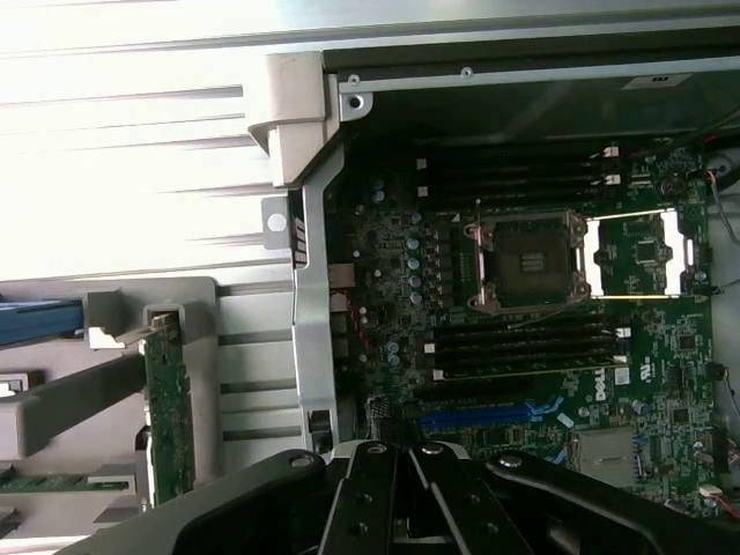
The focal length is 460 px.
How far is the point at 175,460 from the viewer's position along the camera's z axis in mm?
318

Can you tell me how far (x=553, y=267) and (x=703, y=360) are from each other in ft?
0.470

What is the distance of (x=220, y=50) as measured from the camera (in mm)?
360

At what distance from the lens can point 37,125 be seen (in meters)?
0.363

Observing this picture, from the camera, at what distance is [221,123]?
362 mm

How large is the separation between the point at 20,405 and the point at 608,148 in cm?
40.3

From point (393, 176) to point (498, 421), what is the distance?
0.206 meters

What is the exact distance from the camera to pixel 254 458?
1.221 ft

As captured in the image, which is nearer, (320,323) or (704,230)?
(320,323)

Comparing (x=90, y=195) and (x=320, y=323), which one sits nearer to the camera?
(x=320, y=323)

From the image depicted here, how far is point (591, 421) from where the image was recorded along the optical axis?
0.357 metres

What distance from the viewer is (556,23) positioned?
0.359 meters

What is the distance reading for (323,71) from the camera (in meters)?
0.197

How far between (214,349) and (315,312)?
0.194 meters

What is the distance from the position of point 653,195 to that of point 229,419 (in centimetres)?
38.1

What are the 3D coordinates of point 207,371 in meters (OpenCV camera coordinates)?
(-0.130, 0.071, 0.365)

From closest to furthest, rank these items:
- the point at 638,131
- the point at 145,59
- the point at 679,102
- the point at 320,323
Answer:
the point at 320,323
the point at 679,102
the point at 638,131
the point at 145,59

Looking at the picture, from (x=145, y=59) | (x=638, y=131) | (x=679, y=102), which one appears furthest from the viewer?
(x=145, y=59)

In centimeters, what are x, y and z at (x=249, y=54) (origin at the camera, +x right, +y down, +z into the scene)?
(-9.5, -18.2, 36.0)

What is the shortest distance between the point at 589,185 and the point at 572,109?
0.287ft

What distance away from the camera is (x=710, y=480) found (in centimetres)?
36.0

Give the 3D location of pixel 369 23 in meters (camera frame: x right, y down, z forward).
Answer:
(0.001, -0.206, 0.359)

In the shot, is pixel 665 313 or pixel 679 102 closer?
pixel 679 102
